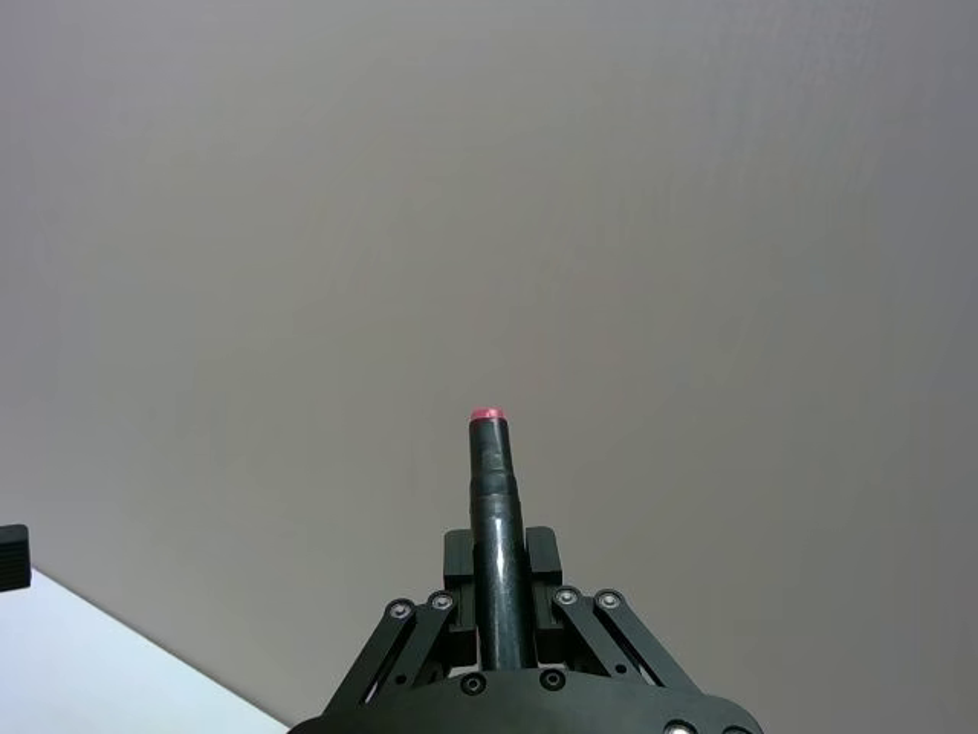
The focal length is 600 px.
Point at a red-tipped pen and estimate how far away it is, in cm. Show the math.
Pixel: (498, 514)
Edge pixels: (472, 541), (524, 538)
Apparent size = √((524 - 472)² + (541 - 538)²) = 52 px
Physical size ≈ 1.3 cm
Depth = focal length · physical size / apparent size = 600 · 1.3 / 52 = 15.0 cm
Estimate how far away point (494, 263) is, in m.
0.29
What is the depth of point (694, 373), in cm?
25.3
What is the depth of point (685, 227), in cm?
25.0
